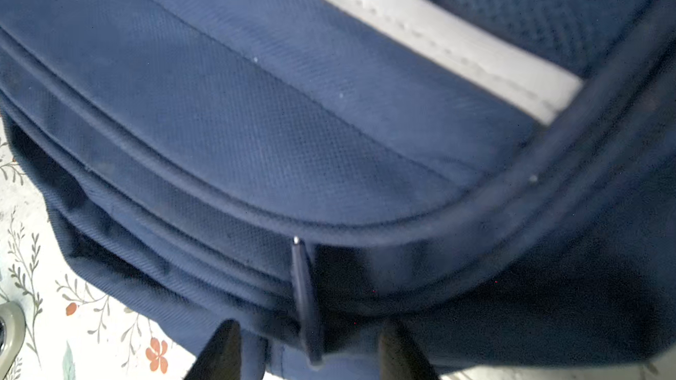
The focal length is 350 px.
### my fingertips and the bag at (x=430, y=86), less than 0.14 m apart?
Yes.

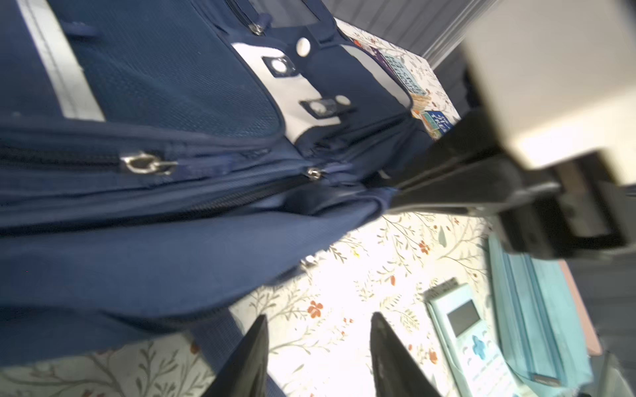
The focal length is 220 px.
### my fingertips and the navy fabric backpack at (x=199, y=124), less than 0.043 m apart?
No.

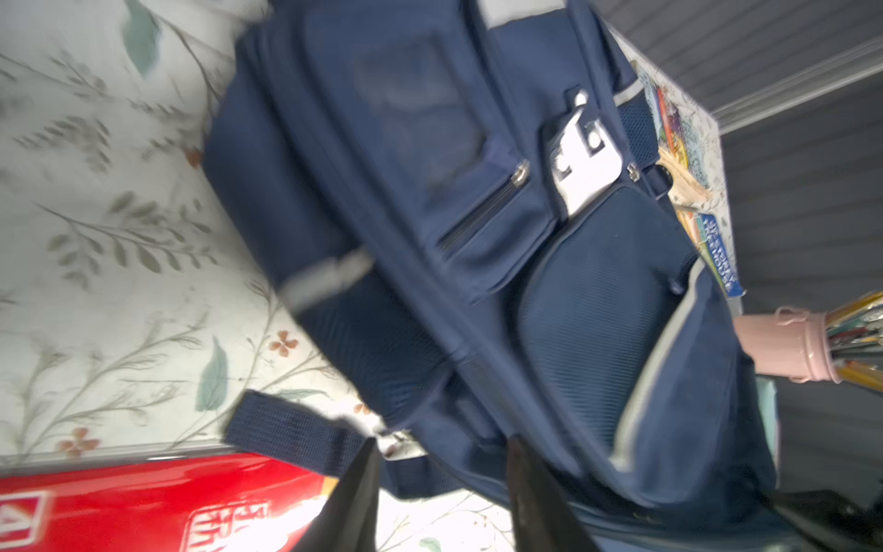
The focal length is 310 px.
### my fingertips and the navy fabric backpack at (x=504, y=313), less than 0.04 m apart?
No.

